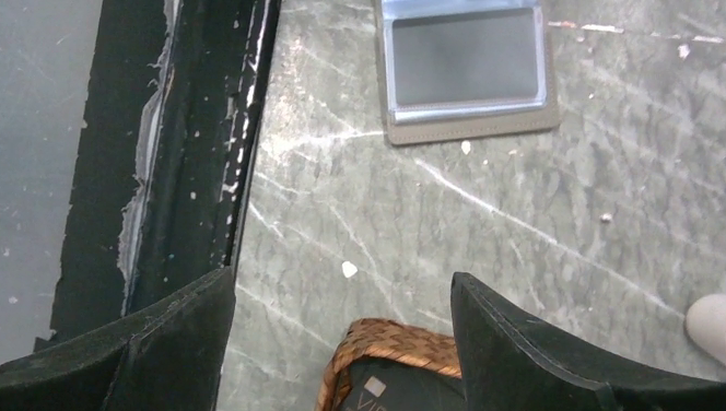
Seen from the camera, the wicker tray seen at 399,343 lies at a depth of 239 millimeters.
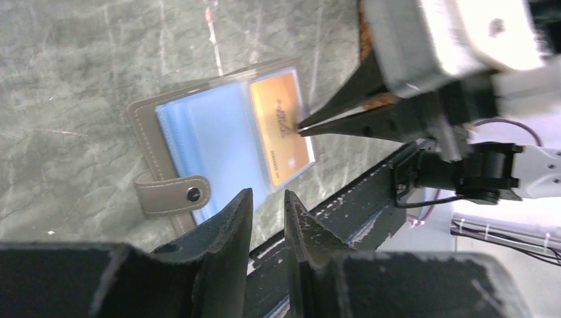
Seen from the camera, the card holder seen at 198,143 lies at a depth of 186 millimeters.
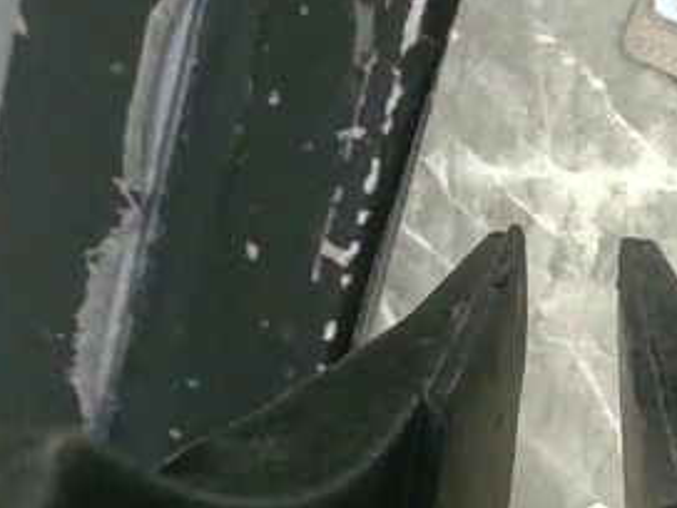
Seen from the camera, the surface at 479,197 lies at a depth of 267 millimeters.
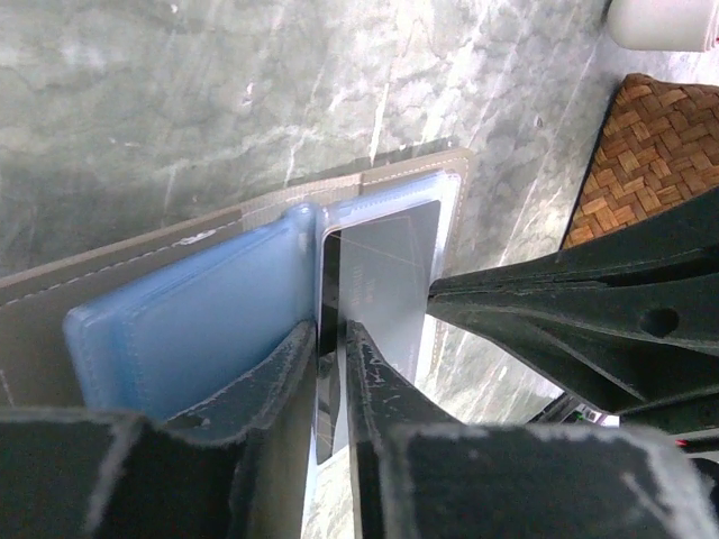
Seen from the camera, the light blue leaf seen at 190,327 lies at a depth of 110 millimeters.
